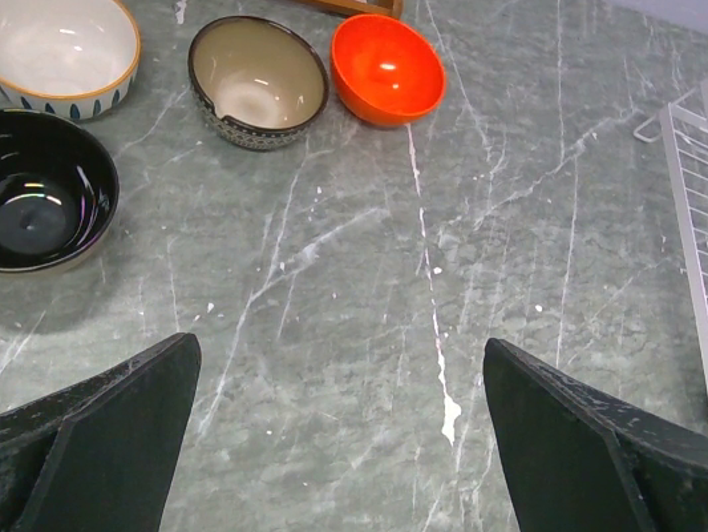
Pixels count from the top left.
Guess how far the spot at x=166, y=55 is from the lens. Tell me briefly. I'd say 45.6cm.
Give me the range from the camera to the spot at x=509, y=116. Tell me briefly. Somewhere near 59.3cm.
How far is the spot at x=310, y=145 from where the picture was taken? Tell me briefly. 47.6cm.
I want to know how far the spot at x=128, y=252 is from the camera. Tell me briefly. 37.9cm from the camera.
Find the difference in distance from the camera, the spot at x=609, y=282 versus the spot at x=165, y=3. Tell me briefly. Around 7.6cm, I think.
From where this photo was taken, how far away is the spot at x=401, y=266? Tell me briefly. About 46.2cm from the camera.
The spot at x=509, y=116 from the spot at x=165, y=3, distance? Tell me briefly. Around 37.3cm, point to point.
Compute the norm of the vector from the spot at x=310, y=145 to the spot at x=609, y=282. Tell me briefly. About 34.3cm apart.
